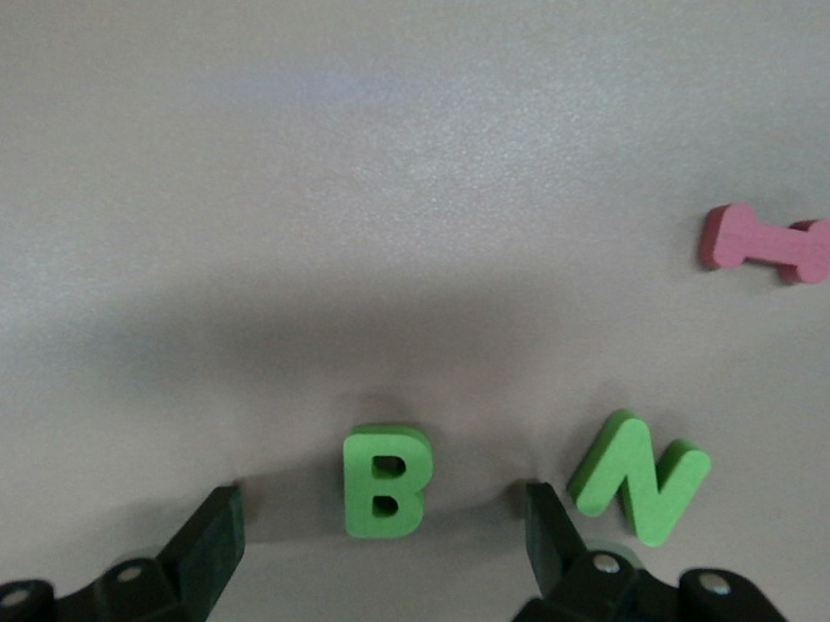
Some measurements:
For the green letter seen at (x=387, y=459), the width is 0.9 inches.
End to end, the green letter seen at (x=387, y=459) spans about 1.3 inches.
